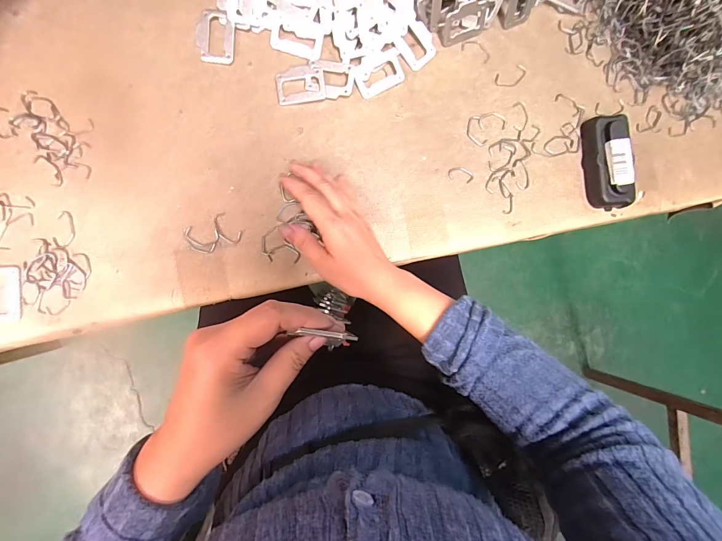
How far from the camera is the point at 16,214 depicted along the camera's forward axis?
340mm

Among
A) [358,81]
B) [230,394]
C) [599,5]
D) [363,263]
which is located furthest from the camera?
[599,5]

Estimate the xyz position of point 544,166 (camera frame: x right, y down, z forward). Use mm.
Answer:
(216, -122, 414)

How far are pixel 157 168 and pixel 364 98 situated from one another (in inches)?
9.06

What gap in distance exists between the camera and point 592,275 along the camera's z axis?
1.28 m

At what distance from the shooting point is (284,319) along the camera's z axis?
206 mm

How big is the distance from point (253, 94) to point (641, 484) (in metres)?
0.45

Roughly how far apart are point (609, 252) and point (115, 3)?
1.50 m

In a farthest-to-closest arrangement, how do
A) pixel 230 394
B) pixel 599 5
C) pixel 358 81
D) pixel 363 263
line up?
1. pixel 599 5
2. pixel 358 81
3. pixel 363 263
4. pixel 230 394

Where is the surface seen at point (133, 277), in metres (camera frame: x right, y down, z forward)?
(-0.227, 0.007, 0.352)

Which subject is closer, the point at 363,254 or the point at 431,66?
the point at 363,254

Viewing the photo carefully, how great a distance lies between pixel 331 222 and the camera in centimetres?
31.7

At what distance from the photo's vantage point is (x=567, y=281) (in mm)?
1281

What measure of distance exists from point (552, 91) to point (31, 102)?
1.818 ft

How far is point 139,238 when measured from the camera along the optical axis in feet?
1.17

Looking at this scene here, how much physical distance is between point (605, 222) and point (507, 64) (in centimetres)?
21.9

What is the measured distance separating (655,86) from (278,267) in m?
0.51

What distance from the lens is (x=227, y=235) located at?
366 mm

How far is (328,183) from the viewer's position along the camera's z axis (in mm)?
354

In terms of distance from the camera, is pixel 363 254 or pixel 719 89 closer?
pixel 363 254

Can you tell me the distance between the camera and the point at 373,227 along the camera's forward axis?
0.39 m

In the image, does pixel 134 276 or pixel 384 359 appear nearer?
pixel 134 276

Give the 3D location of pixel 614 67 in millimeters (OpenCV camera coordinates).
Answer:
(309, -248, 431)
